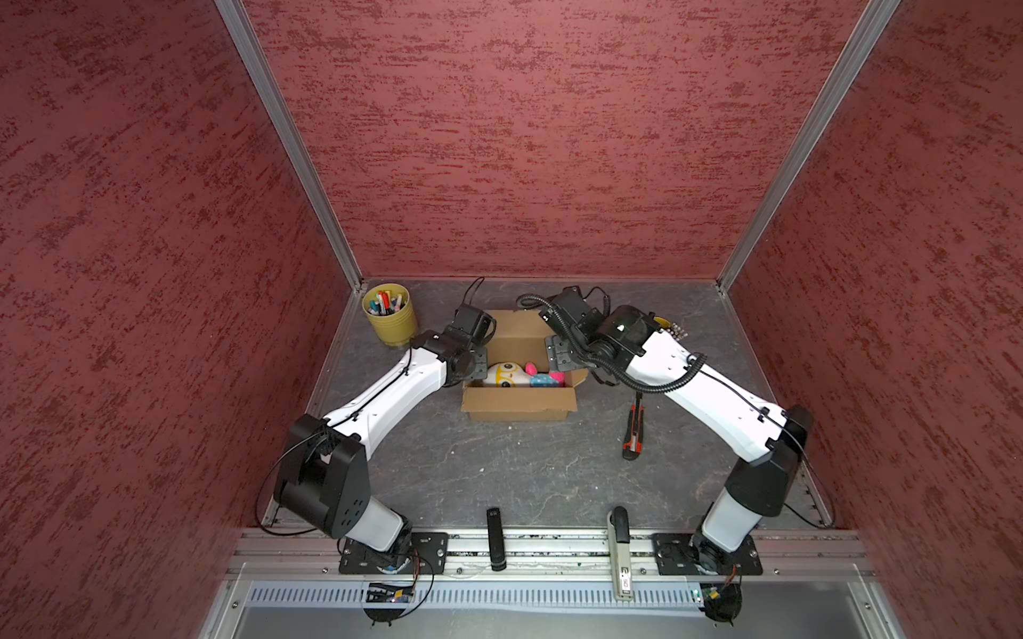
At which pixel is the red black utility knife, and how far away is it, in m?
(634, 443), 0.893 m
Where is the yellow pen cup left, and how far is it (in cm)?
(389, 306), 100.7 cm
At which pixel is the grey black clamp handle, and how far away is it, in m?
(618, 528), 0.743 m
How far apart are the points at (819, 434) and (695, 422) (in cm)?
26.4
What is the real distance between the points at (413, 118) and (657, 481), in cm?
97.8
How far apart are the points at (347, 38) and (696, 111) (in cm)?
74.1
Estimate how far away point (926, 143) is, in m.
0.65
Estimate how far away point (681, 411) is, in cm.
95.6
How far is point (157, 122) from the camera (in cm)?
58.9
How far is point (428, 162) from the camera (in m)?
0.95
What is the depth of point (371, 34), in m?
0.75
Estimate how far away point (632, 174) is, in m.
0.97
